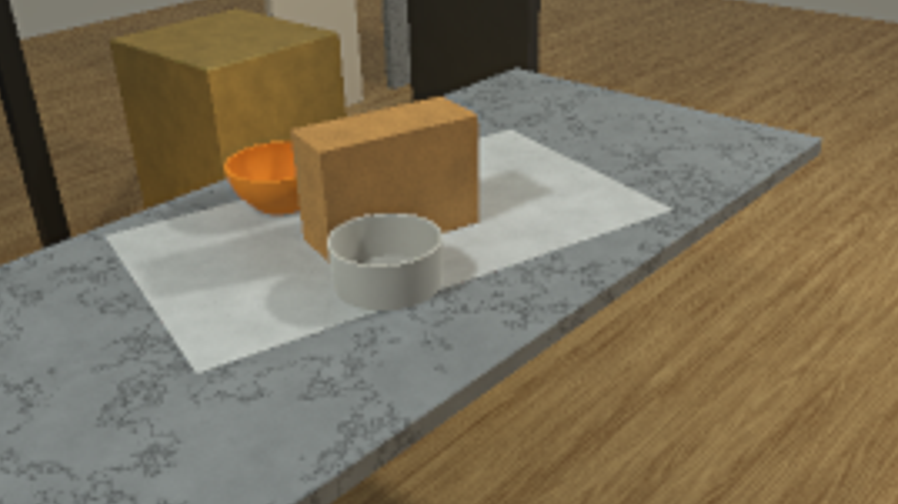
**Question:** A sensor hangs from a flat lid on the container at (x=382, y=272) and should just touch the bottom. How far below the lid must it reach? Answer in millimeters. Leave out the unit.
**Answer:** 56

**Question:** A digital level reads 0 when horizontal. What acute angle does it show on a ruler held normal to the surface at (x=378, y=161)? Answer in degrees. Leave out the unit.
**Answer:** 0

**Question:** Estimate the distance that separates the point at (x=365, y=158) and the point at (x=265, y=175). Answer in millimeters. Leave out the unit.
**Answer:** 286

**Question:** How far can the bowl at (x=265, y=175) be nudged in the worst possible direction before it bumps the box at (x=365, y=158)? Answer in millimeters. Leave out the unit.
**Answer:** 46

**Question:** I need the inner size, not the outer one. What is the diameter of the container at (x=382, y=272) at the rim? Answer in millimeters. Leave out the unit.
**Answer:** 128

